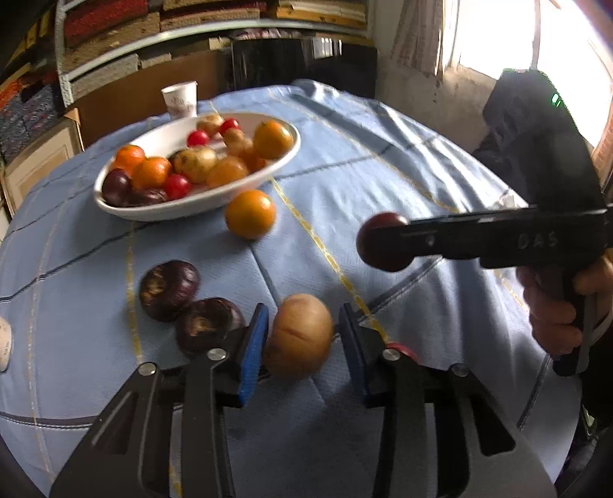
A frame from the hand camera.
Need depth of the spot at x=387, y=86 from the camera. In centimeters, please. Approx. 127.2 cm.
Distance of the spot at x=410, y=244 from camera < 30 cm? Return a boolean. True
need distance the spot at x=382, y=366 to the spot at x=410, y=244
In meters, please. Approx. 0.067 m.
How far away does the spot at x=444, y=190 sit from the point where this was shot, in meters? Approx. 0.243 m.
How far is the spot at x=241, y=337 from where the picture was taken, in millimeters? Approx. 90 mm.
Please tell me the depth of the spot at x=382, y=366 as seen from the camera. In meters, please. Approx. 0.073 m.
